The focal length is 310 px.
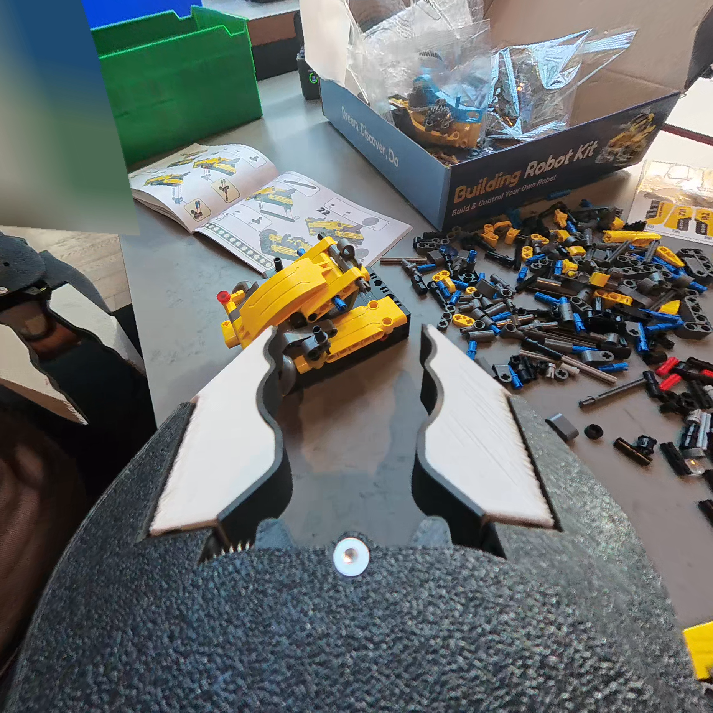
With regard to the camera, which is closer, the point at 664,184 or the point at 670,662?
the point at 670,662

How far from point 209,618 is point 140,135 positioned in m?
0.56

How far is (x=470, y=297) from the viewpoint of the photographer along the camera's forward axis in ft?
0.75

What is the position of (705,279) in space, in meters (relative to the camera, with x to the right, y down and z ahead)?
(0.246, -0.054, 0.220)

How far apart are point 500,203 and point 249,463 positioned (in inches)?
11.99

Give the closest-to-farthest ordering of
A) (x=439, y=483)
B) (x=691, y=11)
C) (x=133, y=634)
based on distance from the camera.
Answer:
(x=133, y=634)
(x=439, y=483)
(x=691, y=11)

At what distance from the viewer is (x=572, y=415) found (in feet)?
0.58

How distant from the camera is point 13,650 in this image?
20.2 cm

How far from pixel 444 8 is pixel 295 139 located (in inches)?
9.39

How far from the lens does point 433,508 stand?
2.83 inches

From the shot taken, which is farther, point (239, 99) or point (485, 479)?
point (239, 99)

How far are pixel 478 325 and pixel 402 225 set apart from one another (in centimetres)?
13.4

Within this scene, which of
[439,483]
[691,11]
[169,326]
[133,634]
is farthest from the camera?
[691,11]

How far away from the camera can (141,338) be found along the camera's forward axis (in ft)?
0.79

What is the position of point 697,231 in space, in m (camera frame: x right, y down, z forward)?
(0.278, -0.101, 0.255)

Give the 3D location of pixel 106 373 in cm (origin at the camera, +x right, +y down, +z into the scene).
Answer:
(-27.2, 1.9, 33.6)

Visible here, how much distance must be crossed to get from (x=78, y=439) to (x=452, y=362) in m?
0.37

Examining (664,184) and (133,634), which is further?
(664,184)

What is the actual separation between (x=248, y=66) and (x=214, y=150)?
0.15m

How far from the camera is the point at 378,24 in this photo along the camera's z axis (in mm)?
299

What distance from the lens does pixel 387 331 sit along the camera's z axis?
0.615 feet

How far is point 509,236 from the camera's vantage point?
0.859 ft

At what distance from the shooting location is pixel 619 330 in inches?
7.93
